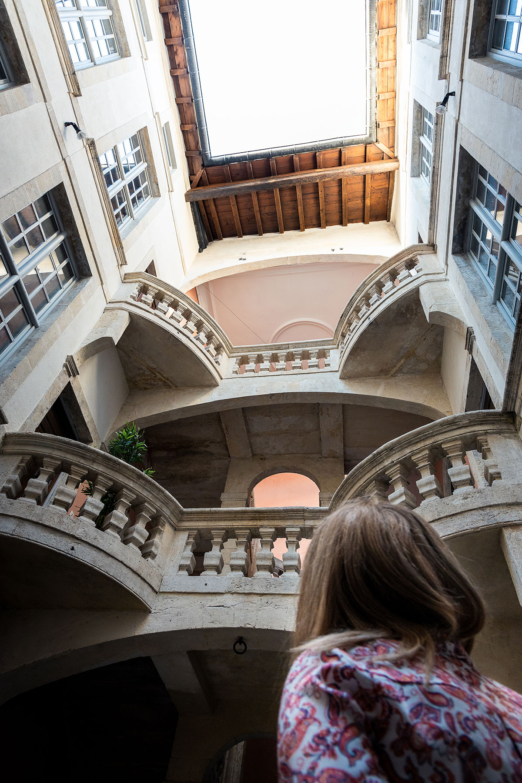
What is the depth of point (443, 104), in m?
7.535
